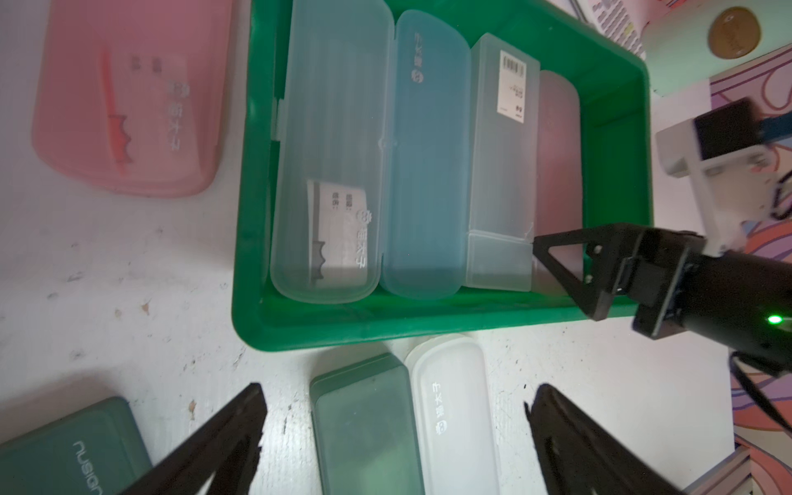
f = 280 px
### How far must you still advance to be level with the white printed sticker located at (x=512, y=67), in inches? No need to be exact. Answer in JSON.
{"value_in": 9}

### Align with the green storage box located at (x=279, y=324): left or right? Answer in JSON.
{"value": "left"}

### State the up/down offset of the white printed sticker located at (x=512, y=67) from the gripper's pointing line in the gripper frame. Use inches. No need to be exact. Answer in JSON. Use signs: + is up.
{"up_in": 4}

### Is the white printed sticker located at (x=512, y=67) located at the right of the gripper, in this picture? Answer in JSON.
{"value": true}

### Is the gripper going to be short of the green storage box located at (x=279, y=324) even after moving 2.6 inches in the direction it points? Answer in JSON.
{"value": false}

